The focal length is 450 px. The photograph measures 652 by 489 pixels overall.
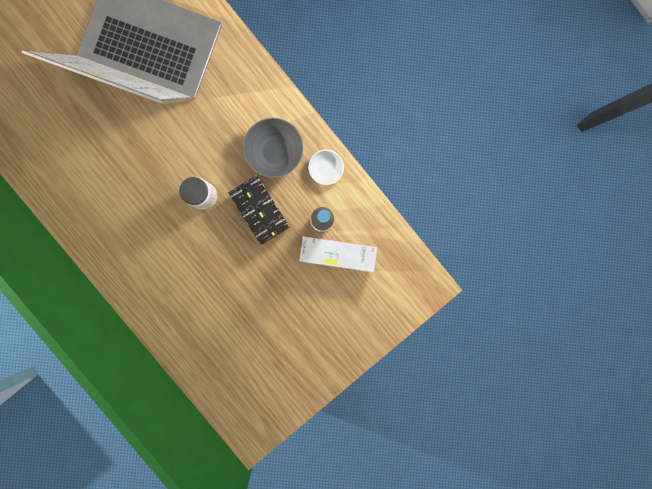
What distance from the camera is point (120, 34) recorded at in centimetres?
126.6

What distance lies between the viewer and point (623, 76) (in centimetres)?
214.7

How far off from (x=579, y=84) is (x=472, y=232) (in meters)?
0.876

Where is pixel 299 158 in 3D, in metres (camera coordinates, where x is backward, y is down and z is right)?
(-1.248, -0.238, -0.073)

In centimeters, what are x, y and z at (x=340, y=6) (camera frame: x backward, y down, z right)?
(-209.2, -110.4, 6.6)

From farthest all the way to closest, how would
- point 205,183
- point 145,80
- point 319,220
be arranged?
point 145,80, point 205,183, point 319,220

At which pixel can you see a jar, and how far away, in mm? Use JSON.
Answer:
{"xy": [198, 193], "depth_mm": 1164}

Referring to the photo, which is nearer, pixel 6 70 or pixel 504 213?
pixel 6 70

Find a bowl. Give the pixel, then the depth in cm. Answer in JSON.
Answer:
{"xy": [273, 147], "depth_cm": 128.9}

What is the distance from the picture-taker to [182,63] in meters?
1.272

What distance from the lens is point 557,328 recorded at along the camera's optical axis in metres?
2.124

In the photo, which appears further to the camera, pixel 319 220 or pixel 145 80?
pixel 145 80

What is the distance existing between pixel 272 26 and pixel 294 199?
3.889ft

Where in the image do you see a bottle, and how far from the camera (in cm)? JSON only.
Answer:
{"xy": [322, 219], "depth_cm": 106.7}

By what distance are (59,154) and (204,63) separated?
48.2 cm

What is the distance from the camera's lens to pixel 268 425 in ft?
4.222

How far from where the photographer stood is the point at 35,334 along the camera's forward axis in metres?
2.023

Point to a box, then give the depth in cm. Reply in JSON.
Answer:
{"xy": [258, 209], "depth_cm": 122.5}

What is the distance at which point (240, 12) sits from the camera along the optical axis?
207.2 cm

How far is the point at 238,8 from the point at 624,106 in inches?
67.42

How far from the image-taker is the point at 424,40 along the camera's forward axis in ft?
6.914
